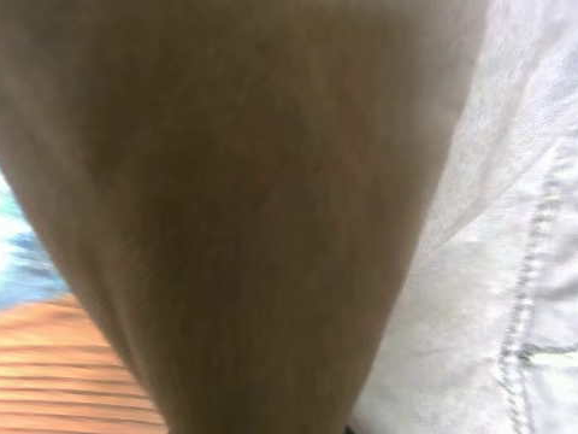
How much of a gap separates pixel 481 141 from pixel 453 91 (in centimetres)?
2.5

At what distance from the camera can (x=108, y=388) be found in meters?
0.184

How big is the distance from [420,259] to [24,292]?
187 millimetres

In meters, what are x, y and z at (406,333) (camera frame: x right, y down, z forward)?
(0.053, 0.053, 0.181)

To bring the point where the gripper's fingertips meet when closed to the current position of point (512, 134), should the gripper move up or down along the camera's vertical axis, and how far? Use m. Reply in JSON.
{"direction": "up", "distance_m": 0.069}

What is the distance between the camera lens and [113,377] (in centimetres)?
18.3

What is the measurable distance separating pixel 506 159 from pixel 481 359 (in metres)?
0.087

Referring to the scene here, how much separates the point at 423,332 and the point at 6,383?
205 millimetres

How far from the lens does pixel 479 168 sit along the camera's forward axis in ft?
0.569

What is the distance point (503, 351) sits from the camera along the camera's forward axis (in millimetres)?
172

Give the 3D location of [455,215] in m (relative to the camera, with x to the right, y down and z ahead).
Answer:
(0.074, -0.001, 0.178)

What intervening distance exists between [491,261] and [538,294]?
22mm

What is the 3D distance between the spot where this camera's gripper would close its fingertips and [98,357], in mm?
127

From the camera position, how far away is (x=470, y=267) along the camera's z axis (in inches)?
6.96

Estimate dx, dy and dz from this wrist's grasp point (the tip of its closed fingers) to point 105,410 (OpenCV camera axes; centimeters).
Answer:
(-8.3, 6.1, 9.0)

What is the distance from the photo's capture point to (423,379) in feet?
0.589

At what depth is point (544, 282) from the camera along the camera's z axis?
16.9cm

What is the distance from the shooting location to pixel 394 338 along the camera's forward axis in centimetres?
18.1

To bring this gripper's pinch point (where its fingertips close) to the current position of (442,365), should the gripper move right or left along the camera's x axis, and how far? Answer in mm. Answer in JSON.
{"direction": "right", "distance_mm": 75}

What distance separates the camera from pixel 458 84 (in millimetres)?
174

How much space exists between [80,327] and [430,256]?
16.8 cm

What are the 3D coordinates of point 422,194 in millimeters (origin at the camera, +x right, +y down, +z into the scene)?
(60, -10, 181)
